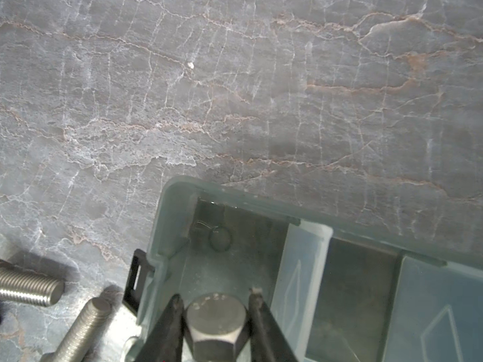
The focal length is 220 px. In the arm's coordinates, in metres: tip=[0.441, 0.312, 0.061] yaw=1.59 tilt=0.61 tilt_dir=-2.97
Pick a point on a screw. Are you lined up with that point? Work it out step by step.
Screw: pixel (216, 327)
Where the gripper would land, going straight down: (213, 309)
Offset right in the picture ≈ 0.003 m
Offset up in the picture ≈ 0.002 m
Picture right, in the arm's axes = (cos(yaw), sin(yaw)) = (cos(1.59), sin(1.59)) = (-0.019, 1.000)
Picture up, in the arm's axes = (-sin(yaw), cos(yaw)) = (-1.000, -0.019)
Move = offset right * picture right + offset up * picture up = 0.003 * (-0.019, 1.000) + 0.002 * (-1.000, -0.019) = (-0.002, 0.003) m
New position = tip + move = (0.441, 0.312) + (-0.002, 0.003) = (0.439, 0.315) m
Length of the move = sqrt((-0.002)^2 + 0.003^2) = 0.004 m
Lined up (within 0.02 m)? 0.004 < 0.02, so yes
